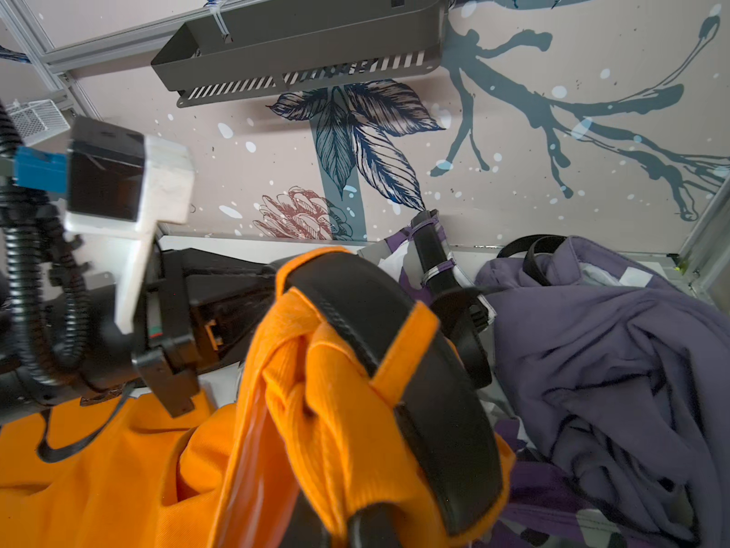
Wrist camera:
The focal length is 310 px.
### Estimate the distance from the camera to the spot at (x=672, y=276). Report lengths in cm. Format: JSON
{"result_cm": 55.3}

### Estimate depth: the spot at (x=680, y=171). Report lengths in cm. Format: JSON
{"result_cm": 49.9}

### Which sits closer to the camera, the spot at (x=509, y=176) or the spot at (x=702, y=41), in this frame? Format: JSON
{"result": "spot at (x=702, y=41)"}

